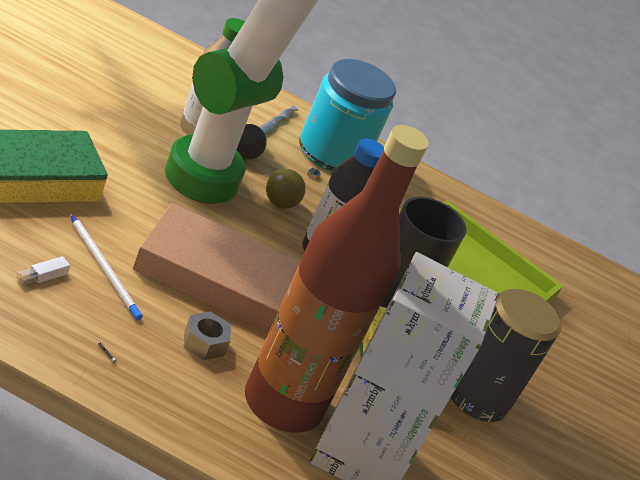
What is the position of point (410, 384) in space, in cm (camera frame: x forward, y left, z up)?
(98.3, -7.2, -11.5)

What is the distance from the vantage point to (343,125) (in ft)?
4.501

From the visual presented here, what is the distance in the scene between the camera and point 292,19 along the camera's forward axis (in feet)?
3.787

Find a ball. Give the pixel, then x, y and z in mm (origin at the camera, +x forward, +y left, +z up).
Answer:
(285, 188), at (1301, 36, 54)

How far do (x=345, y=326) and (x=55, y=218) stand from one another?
346mm

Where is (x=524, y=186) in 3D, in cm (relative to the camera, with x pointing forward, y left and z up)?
(338.4, -56.3, 14.7)

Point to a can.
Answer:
[507, 355]

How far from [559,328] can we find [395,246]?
230mm

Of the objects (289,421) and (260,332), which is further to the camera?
(260,332)

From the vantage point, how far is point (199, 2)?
11.628 ft

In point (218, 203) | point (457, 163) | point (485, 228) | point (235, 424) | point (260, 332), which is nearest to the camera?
point (235, 424)

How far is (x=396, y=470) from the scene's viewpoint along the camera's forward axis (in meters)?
1.034

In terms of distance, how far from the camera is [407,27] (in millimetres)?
3882

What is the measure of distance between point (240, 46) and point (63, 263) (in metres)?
0.269

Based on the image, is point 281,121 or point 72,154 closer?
point 72,154

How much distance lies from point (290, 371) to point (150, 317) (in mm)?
165

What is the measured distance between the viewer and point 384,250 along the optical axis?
3.186ft

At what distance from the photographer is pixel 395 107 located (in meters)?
3.471

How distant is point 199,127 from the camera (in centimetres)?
126.3
